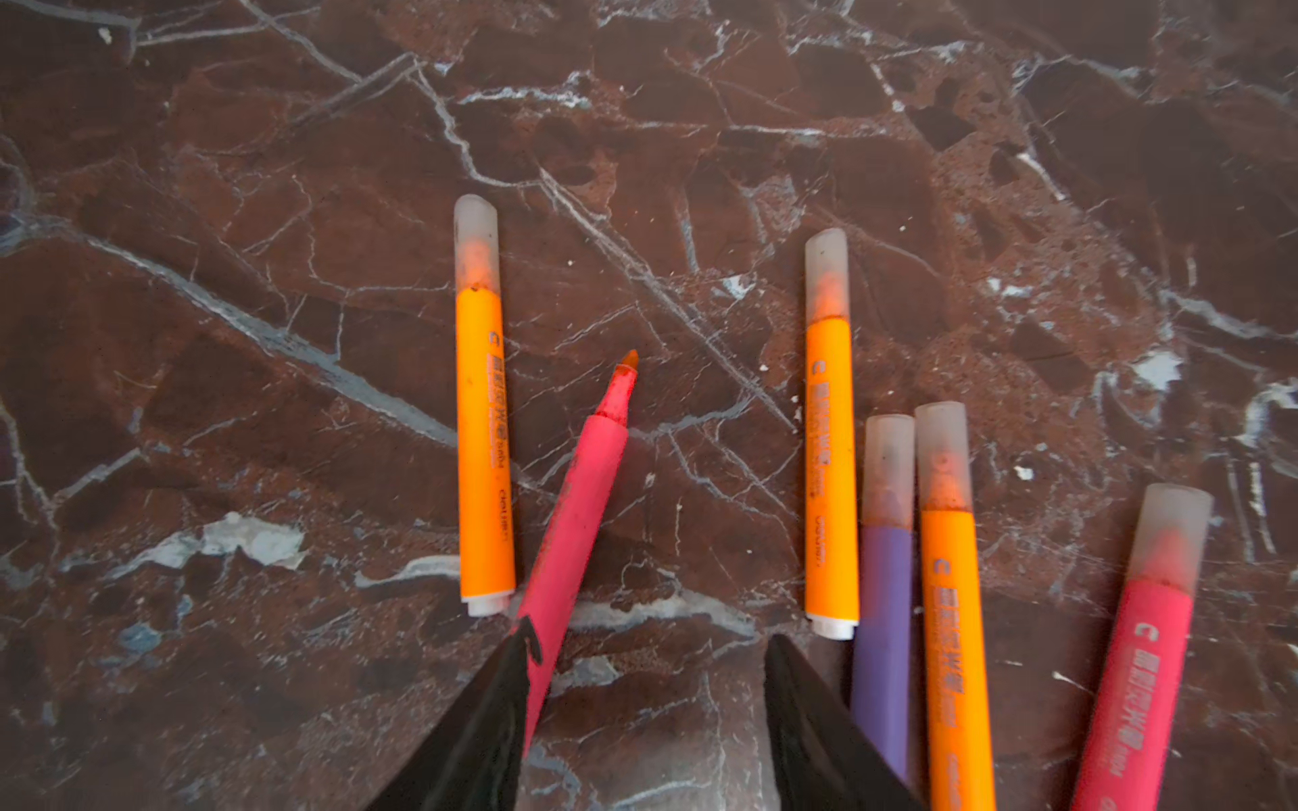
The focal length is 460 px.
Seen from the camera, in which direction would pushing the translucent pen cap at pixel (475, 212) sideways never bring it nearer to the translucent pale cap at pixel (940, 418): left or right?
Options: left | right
left
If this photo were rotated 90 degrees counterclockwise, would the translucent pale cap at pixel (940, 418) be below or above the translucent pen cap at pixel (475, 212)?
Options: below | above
above
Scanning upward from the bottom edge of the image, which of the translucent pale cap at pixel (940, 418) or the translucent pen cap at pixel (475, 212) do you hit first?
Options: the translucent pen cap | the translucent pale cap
the translucent pale cap
